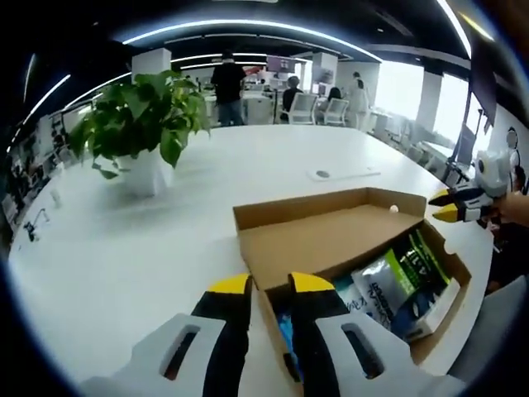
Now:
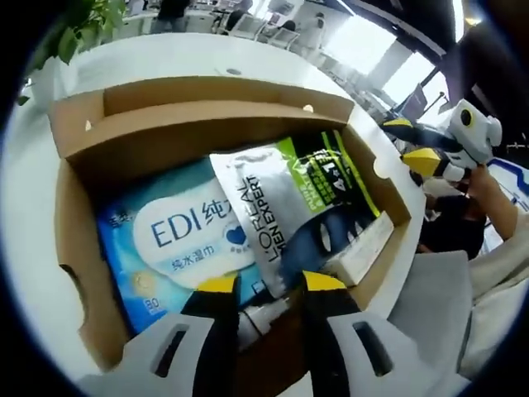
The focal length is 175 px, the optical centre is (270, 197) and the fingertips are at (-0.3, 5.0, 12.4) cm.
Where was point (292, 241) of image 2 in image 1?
[397, 315]
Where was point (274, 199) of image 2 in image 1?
[387, 293]
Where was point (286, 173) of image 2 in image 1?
[391, 274]
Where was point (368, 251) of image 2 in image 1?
[441, 309]
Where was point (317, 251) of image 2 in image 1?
[410, 318]
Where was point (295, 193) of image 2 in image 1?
[397, 286]
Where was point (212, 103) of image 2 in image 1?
[323, 220]
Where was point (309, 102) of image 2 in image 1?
[394, 203]
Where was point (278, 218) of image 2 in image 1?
[389, 303]
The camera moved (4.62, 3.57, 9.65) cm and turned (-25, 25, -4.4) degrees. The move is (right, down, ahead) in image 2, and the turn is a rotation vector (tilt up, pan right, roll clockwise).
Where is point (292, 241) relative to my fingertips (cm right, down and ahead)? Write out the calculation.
In image 1: (397, 315)
Lens distortion: too large to triangulate
Depth ≈ 13.0 cm
Right of the camera = (x − centre x) × depth / focal length = (292 − 270) × 13.0 / 175 = 1.6 cm
Down from the camera = (y − centre y) × depth / focal length = (241 − 197) × 13.0 / 175 = 3.3 cm
From the fingertips = (right, down, depth) − fingertips = (1.6, 3.3, 13.0) − (-0.3, 5.0, 12.4) = (1.9, -1.7, 0.6) cm
Between the fingers? maybe
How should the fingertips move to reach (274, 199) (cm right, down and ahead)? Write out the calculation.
In image 1: (387, 293)
Lens distortion: too large to triangulate
Depth ≈ 13.6 cm
Right of the camera = (x − centre x) × depth / focal length = (274 − 270) × 13.6 / 175 = 0.3 cm
Down from the camera = (y − centre y) × depth / focal length = (199 − 197) × 13.6 / 175 = 0.2 cm
From the fingertips = (right, down, depth) − fingertips = (0.3, 0.2, 13.6) − (-0.3, 5.0, 12.4) = (0.6, -4.8, 1.2) cm
Between the fingers? no
